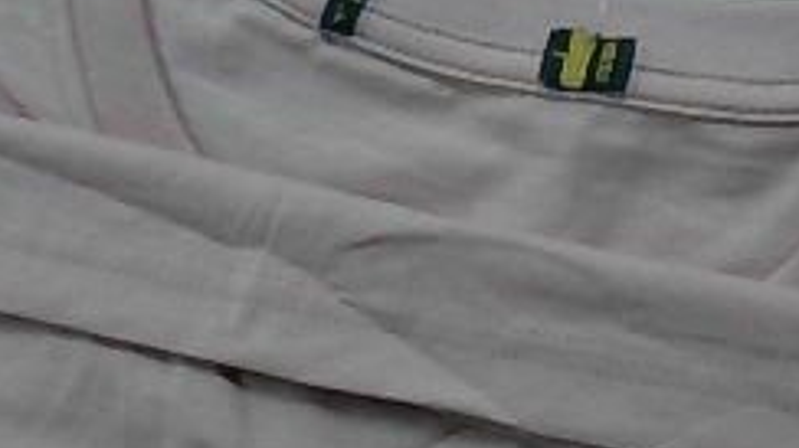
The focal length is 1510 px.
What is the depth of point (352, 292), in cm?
29.4
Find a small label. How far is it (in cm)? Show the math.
Position in the image: (581, 63)
Endpoints: (545, 57), (630, 62)
Size in the image = sqrt((630 - 545)**2 + (62 - 57)**2) = 85 px
Real size ~ 1.6 cm
Distance = focal length * real size / size in the image = 1510 * 1.6 / 85 = 28.4 cm
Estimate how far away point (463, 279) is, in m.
0.291
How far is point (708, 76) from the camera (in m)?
0.288
